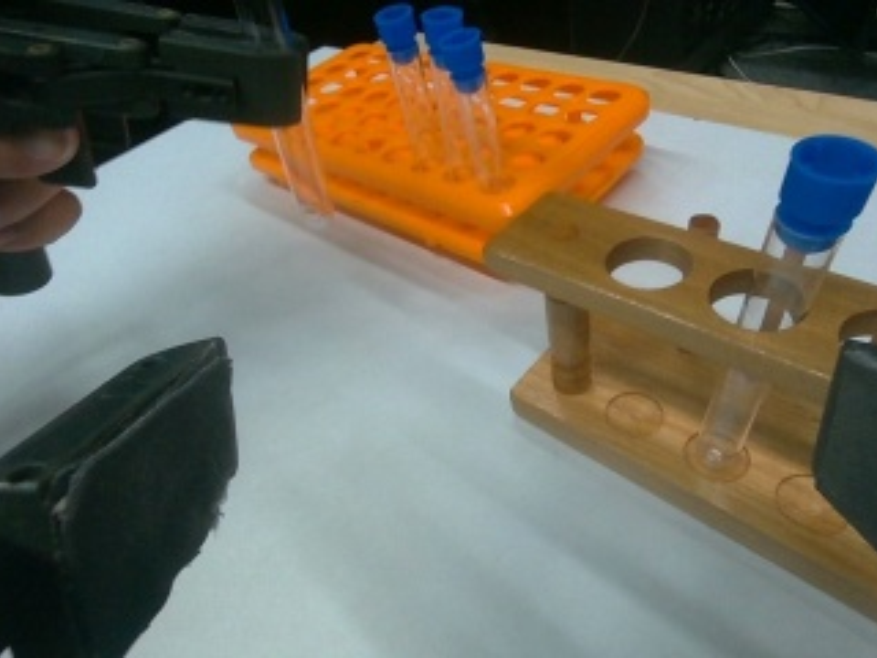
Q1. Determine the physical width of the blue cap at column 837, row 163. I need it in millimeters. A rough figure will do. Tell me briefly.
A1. Somewhere near 14 millimeters.

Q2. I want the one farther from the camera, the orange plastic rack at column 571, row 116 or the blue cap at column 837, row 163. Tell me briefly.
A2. The orange plastic rack, it's more distant.

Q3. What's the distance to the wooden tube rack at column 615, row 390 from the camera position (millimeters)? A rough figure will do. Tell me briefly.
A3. The depth is 219 millimeters.

